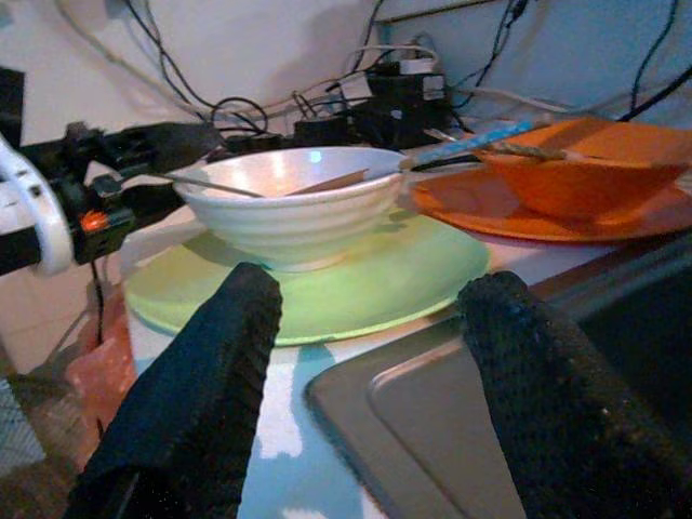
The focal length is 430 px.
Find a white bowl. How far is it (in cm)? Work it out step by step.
Location: (296, 233)
Endpoints: (196, 214), (391, 205)
Size in pixels = √((391 − 196)² + (214 − 205)²) = 195 px
Real size ≈ 11.9 cm
Depth = focal length × real size ÷ size in pixels = 430 × 11.9 ÷ 195 = 26.2 cm
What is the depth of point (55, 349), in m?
0.809
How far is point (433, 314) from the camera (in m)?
0.239
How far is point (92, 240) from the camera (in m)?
0.225
